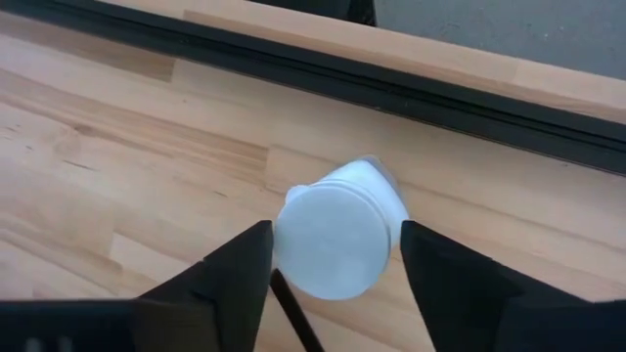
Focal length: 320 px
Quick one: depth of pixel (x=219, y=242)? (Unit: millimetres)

209 mm.

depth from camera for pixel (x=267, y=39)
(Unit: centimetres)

18.3 cm.

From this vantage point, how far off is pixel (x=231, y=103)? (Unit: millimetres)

195 mm.

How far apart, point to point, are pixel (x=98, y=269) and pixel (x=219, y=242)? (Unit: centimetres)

11.1 cm.

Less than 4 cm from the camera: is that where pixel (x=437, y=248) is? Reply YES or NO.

NO.

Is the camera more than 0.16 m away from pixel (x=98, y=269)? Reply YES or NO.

YES.

